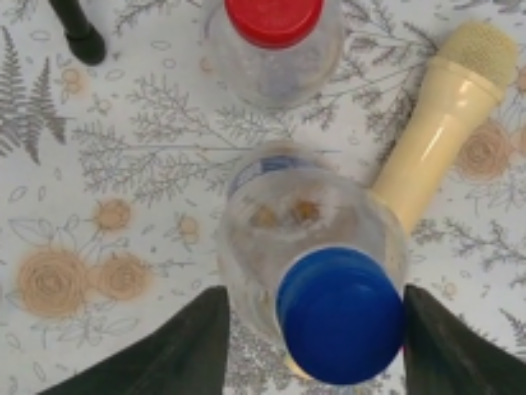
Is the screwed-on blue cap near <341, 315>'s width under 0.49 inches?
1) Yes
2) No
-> 2
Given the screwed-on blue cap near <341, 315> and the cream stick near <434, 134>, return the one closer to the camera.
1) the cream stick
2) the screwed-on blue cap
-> 2
